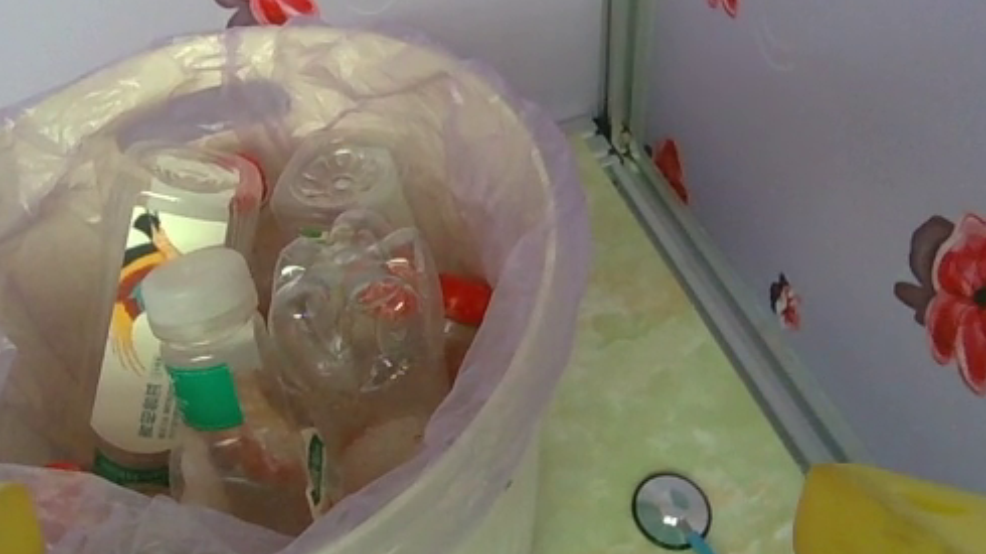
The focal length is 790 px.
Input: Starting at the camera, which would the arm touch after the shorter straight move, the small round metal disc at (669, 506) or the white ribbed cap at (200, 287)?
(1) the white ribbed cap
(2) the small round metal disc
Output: (1) the white ribbed cap
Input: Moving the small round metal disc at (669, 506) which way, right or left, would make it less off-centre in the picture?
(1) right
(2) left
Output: (2) left
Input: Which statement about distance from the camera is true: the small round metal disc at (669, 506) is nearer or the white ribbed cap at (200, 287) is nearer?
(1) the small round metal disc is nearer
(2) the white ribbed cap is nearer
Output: (2) the white ribbed cap is nearer
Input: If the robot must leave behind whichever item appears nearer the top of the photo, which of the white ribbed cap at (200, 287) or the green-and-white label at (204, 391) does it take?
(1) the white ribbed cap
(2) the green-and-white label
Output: (2) the green-and-white label
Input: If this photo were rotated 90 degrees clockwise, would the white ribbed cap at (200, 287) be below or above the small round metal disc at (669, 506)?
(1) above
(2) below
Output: (1) above
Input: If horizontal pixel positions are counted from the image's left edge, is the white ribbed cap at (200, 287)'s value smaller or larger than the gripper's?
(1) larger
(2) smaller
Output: (2) smaller
